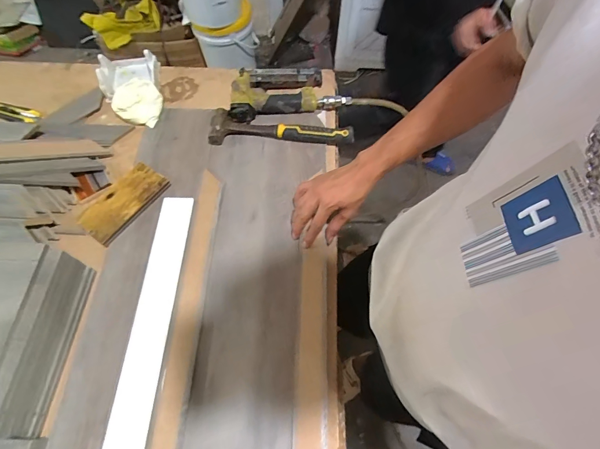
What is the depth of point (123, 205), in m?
0.60
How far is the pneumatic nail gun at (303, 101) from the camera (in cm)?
71.5
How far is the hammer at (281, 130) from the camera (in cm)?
67.4
